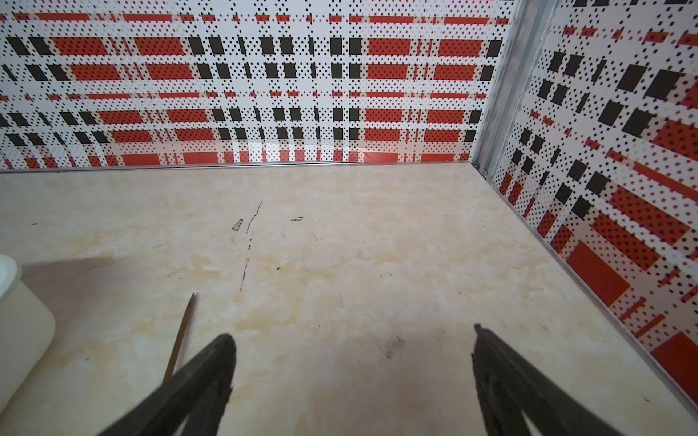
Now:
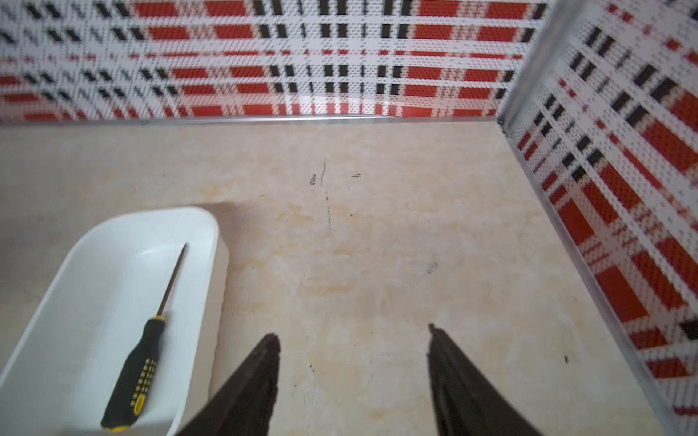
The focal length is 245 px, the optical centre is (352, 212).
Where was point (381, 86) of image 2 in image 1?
[339, 131]
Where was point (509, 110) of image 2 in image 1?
[482, 153]
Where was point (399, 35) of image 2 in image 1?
[352, 75]
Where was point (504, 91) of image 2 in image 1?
[473, 133]
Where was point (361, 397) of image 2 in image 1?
out of view
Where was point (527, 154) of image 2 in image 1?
[512, 197]
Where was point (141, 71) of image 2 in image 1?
[63, 114]
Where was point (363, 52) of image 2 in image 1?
[315, 94]
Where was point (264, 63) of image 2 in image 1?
[206, 106]
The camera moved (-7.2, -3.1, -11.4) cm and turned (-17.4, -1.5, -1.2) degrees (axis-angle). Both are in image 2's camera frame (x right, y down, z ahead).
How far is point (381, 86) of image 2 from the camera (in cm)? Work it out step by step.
Match in image 1: (339, 131)
Lens distortion: small, but non-square pixels can throw off triangulation
Estimated depth ≈ 52.0 cm
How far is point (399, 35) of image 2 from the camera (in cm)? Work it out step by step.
Match in image 1: (352, 75)
Lens distortion: small, but non-square pixels can throw off triangulation
Estimated depth ≈ 44.6 cm
